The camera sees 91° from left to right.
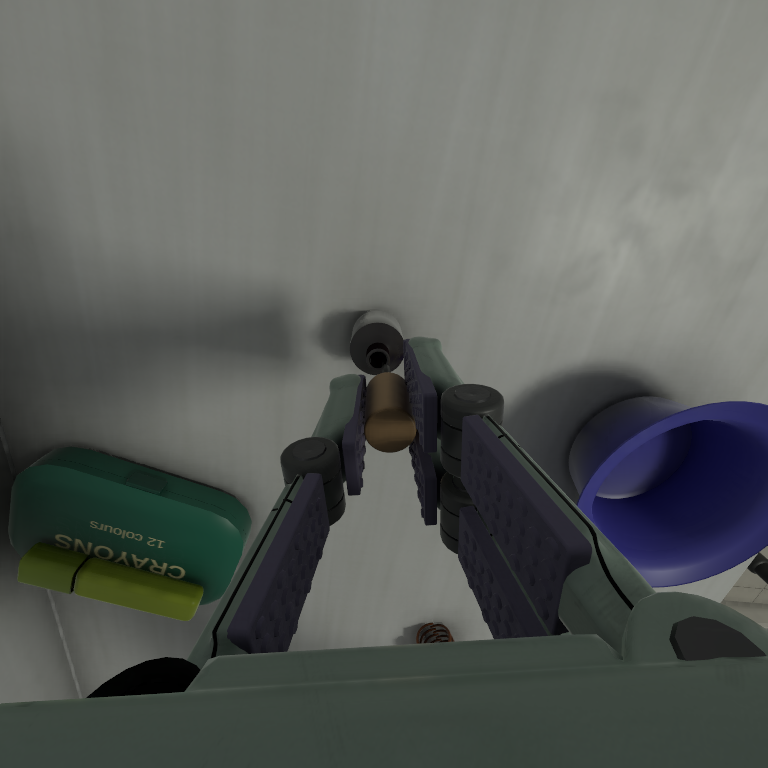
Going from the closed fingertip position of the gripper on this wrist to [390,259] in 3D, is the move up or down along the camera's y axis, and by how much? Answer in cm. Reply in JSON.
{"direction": "up", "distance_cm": 8.2}

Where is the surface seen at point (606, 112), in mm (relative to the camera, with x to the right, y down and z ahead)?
(111, -136, 186)

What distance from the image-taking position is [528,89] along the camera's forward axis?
0.595ft

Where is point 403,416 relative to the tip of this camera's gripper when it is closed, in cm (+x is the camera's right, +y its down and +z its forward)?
(0.5, -0.1, -1.2)

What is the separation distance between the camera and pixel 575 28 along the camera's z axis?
0.172 metres

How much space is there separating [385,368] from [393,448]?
52 millimetres

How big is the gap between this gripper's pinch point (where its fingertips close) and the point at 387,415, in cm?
1.3

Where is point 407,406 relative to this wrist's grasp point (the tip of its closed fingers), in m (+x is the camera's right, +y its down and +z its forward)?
(0.006, -0.004, -0.007)

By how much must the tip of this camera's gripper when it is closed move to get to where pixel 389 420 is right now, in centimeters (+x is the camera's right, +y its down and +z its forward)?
(0.1, 0.1, -1.2)

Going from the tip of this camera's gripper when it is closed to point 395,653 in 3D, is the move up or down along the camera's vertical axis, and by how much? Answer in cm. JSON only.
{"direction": "down", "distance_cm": 1.8}

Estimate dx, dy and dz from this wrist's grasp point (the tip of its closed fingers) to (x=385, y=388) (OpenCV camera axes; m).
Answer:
(-0.001, -0.009, 0.000)

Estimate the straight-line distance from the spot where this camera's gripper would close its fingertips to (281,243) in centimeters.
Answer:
13.1

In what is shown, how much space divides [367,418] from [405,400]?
15 millimetres

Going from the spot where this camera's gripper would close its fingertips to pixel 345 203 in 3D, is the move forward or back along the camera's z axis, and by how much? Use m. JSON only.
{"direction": "forward", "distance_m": 0.069}

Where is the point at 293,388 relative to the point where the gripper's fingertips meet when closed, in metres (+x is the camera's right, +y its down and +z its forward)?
(-0.060, -0.008, 0.112)

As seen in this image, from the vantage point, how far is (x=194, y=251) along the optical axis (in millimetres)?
207

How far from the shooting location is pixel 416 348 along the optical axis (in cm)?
12.4

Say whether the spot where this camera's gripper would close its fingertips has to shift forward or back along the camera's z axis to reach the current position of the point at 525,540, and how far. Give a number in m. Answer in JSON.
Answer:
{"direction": "back", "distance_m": 0.070}

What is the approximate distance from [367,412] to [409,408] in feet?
0.046

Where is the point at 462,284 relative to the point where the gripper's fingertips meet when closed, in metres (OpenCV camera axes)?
(0.045, -0.069, 0.088)
